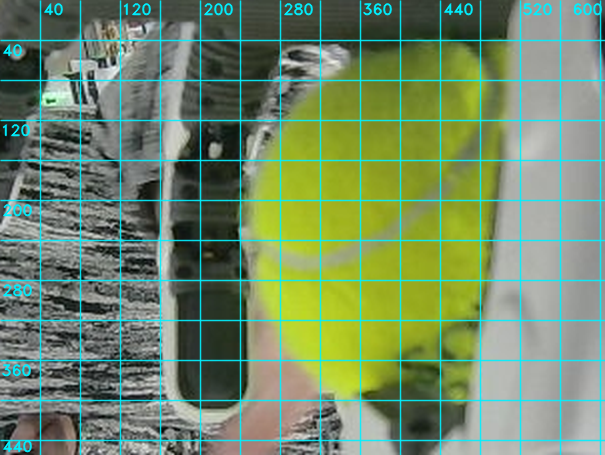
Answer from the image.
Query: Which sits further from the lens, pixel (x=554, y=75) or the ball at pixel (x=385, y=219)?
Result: ball at pixel (x=385, y=219)
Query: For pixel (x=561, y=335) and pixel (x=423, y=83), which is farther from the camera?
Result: pixel (x=423, y=83)
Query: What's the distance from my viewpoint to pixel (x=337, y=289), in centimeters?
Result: 11.2
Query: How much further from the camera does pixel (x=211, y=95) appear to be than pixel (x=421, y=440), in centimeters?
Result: 9.0
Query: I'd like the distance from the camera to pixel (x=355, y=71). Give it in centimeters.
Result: 11.4
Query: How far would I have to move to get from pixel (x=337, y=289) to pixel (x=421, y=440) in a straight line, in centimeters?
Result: 2.1
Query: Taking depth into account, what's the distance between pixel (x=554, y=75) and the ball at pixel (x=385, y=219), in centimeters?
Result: 3.6
